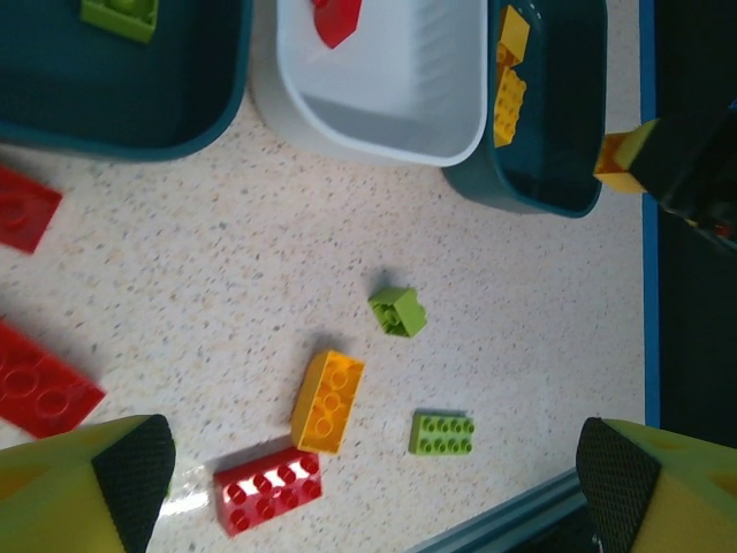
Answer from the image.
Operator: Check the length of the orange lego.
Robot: 7 cm
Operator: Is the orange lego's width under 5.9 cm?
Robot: Yes
